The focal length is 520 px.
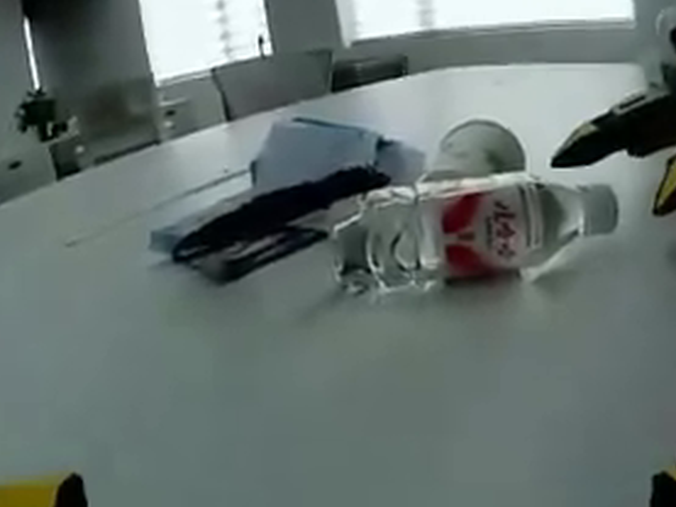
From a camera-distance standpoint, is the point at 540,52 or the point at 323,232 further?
the point at 540,52

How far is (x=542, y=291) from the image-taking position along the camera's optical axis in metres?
0.27

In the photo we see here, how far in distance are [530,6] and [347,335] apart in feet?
8.65

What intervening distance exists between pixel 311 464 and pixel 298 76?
7.272 feet

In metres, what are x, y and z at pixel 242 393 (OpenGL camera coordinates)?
(-0.046, -0.066, -0.235)

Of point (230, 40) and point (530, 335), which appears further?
point (230, 40)

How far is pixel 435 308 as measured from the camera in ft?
0.90

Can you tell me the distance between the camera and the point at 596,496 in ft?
0.46

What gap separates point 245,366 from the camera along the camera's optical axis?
10.06 inches

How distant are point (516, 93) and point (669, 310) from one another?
814 millimetres

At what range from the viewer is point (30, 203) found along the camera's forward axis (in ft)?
2.60

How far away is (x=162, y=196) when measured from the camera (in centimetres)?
63.0

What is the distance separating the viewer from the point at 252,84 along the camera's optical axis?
6.933 feet

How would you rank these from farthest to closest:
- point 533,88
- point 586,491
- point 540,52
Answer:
point 540,52, point 533,88, point 586,491

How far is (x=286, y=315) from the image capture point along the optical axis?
0.970 ft

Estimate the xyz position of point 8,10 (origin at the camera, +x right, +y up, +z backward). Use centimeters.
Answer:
(-418.8, 291.9, -491.7)

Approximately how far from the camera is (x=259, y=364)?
0.25 m

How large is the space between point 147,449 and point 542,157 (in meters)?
0.47

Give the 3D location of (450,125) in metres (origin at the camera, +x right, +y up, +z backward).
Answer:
(0.166, 0.192, -0.741)

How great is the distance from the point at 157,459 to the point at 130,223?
1.291ft

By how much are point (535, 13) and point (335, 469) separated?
271.3 centimetres

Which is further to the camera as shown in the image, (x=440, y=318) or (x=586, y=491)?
(x=440, y=318)

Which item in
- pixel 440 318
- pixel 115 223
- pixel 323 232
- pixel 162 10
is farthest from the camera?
pixel 162 10
